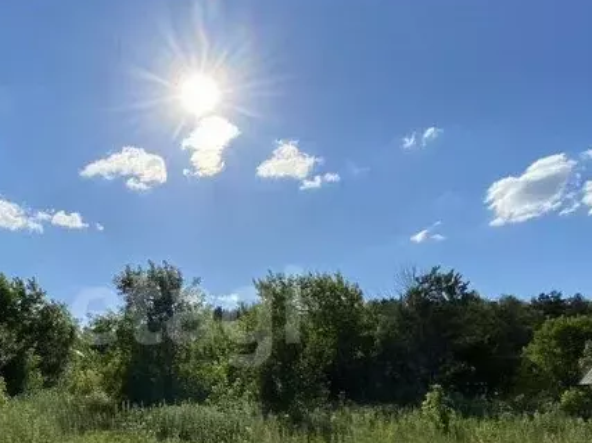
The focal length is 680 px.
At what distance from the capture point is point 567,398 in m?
24.7

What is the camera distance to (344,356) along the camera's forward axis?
2616cm

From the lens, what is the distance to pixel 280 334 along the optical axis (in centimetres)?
1992

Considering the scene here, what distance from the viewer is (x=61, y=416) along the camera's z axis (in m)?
14.7

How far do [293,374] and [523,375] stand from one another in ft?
94.4

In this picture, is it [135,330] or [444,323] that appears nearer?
[135,330]

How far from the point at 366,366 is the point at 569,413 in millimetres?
7365

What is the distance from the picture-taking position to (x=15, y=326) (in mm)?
31350

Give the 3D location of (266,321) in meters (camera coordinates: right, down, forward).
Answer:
(-0.94, 3.12, 20.35)

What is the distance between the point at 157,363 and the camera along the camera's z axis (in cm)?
2684

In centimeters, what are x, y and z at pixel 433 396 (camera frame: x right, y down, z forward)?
(334, 447, 1722)

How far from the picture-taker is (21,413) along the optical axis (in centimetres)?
1271

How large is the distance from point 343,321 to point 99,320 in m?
11.9

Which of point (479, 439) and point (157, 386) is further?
point (157, 386)

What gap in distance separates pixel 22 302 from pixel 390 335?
729 inches

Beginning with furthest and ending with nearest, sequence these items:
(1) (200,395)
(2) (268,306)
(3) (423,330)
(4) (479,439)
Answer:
(3) (423,330), (1) (200,395), (2) (268,306), (4) (479,439)

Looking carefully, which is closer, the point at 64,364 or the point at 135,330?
the point at 135,330

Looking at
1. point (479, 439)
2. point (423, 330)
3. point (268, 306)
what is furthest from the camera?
point (423, 330)

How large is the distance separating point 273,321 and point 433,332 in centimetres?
1402

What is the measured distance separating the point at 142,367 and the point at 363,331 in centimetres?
901

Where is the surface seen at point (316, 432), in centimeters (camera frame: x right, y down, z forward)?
(38, 420, 1311)

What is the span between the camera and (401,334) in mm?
31538

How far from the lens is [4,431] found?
369 inches
